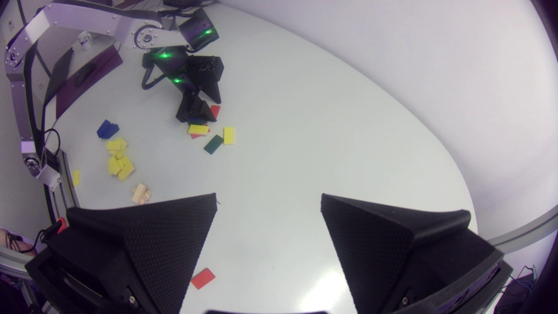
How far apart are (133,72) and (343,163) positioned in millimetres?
670

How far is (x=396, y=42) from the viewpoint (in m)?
0.449

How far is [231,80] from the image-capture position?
0.501 metres

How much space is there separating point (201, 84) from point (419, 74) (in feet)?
1.970

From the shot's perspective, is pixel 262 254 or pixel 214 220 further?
pixel 214 220

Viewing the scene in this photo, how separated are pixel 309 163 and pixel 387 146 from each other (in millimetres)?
227

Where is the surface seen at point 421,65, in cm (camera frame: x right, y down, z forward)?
(44.8, -24.5, 43.1)

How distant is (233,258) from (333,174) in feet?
0.838

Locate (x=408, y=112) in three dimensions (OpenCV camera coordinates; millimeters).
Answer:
(442, -113, 528)

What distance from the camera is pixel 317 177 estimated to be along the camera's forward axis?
39.1cm

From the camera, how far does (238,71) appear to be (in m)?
0.522

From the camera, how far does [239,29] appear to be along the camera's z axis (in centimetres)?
65.0

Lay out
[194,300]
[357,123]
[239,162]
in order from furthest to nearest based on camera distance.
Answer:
[357,123] → [239,162] → [194,300]

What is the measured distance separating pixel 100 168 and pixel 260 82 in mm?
465

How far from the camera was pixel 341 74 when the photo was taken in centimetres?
56.7

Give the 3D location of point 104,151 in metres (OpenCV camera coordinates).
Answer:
(-0.409, 0.009, 0.362)

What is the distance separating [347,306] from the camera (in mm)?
264

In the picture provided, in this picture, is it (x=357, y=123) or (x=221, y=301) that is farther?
(x=357, y=123)

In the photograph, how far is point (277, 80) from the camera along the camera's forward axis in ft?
1.701

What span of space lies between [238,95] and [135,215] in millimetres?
453

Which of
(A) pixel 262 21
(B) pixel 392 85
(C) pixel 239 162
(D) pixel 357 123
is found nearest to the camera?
(C) pixel 239 162

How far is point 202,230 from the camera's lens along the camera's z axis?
94 millimetres

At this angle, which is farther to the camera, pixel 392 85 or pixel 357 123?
pixel 392 85
